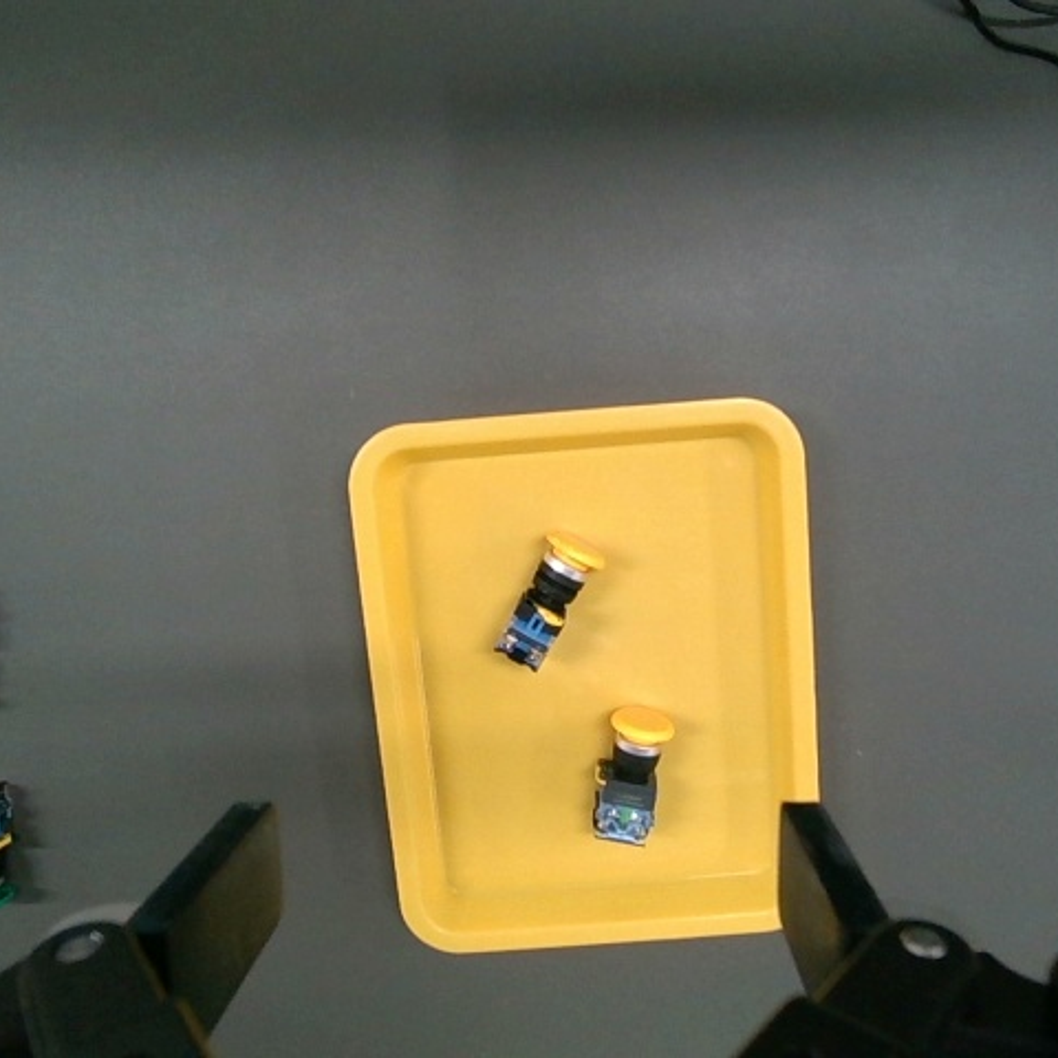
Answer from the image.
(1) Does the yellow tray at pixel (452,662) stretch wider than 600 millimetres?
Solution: Nope
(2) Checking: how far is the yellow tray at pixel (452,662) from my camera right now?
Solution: 540 millimetres
